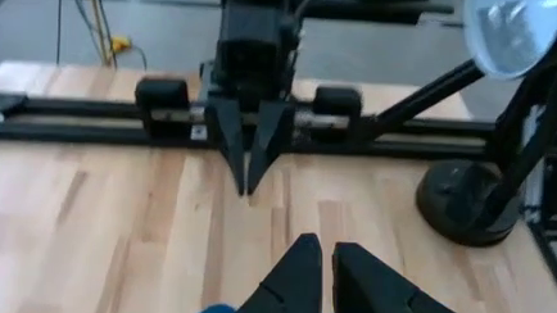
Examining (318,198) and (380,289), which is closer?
(380,289)

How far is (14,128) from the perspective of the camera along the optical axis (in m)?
0.562

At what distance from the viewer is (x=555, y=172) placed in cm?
60.8

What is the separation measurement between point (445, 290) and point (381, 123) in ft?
0.751

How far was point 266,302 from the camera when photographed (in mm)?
68

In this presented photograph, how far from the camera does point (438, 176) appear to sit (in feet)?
1.766

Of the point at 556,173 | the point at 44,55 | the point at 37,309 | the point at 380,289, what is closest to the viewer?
the point at 380,289

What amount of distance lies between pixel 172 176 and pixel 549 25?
428 mm

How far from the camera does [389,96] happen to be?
70.0 centimetres

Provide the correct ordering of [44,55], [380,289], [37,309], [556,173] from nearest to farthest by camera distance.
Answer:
[380,289] < [37,309] < [556,173] < [44,55]

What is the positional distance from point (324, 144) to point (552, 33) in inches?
12.90

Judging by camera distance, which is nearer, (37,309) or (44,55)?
(37,309)

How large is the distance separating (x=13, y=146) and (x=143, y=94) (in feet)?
1.051

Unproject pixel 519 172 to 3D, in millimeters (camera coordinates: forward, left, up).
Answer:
(460, -274, -18)

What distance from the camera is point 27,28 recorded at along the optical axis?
237.1 cm

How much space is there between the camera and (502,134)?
569 millimetres

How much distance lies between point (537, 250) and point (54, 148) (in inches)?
24.95

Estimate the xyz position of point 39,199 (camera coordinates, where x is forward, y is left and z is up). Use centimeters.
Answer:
(49.8, 28.4, -5.1)

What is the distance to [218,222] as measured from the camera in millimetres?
492

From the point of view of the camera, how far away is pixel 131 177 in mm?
532

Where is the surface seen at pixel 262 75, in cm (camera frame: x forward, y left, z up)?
(35.4, 1.3, 6.8)

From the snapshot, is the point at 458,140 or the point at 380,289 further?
the point at 458,140

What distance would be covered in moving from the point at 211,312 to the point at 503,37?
0.363 metres
